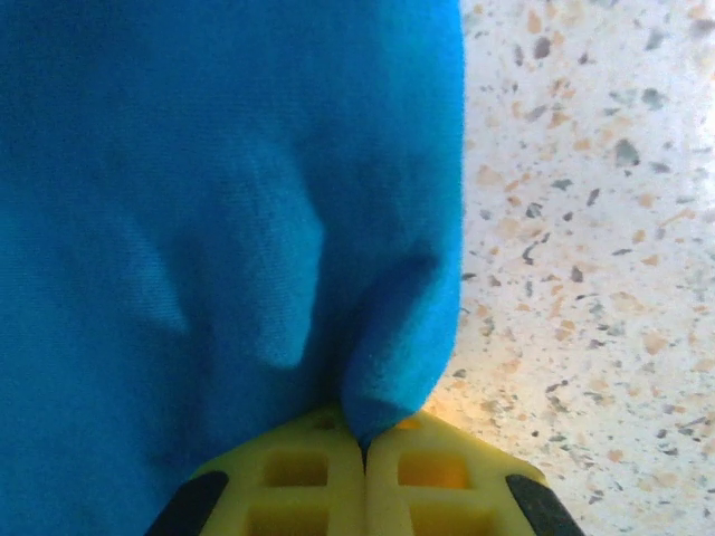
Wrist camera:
[request] If I'm looking through this camera, how far away is the cloth at pixel [223, 201]?
[reply] roughly 0.075 metres
[request] Find the depth of the surface at [193, 450].
[reply] roughly 0.097 metres
[request] Say the depth of the surface at [324, 30].
[reply] roughly 0.065 metres
[request] What depth does the camera see the surface at [517, 309] at?
[reply] roughly 0.078 metres
[request] the depth at the surface at [64, 139]?
[reply] roughly 0.078 metres
[request] What is the Euclidean distance between the surface at [517, 309] and the cloth at pixel [223, 201]?
[reply] roughly 0.056 metres
[request] does the surface at [463, 341] sit further than 0.036 metres away from the lens
True or false?
[reply] true
[request] Work out how far the surface at [450, 399] is from the camera's viewpoint.
[reply] roughly 0.088 metres
